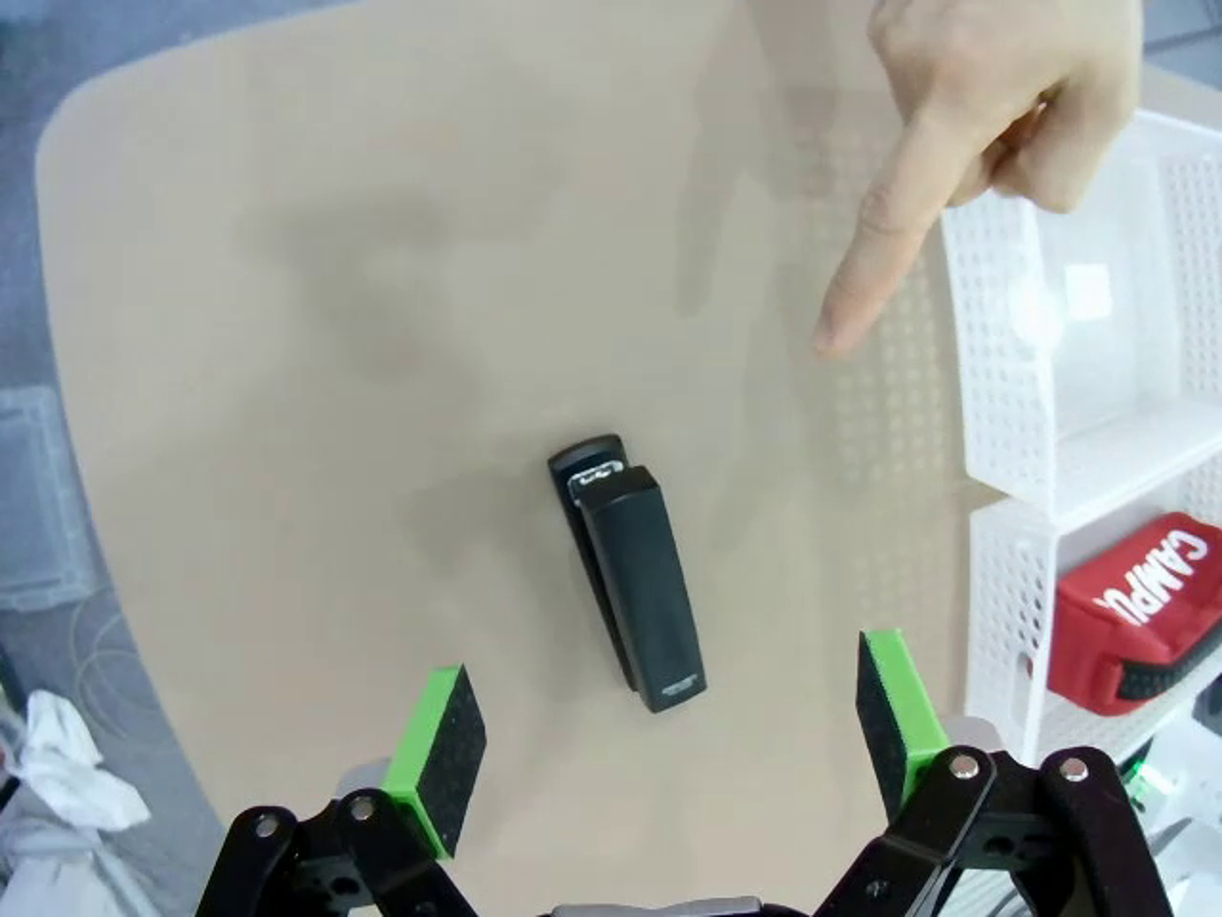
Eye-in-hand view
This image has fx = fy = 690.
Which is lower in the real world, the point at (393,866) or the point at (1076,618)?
the point at (1076,618)
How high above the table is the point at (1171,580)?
approximately 5 cm
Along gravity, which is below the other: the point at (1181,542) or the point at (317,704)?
the point at (317,704)
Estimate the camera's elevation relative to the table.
approximately 28 cm
